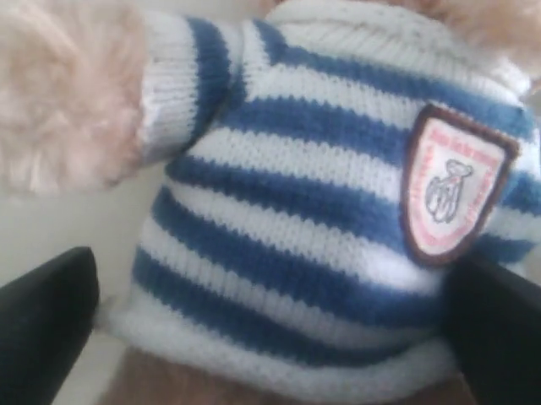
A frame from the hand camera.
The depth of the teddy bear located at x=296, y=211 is 8.2cm.
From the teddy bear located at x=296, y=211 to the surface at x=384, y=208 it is 1.7cm.
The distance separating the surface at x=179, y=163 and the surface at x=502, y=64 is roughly 7.2cm.
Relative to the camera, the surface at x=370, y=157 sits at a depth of 8.2cm.
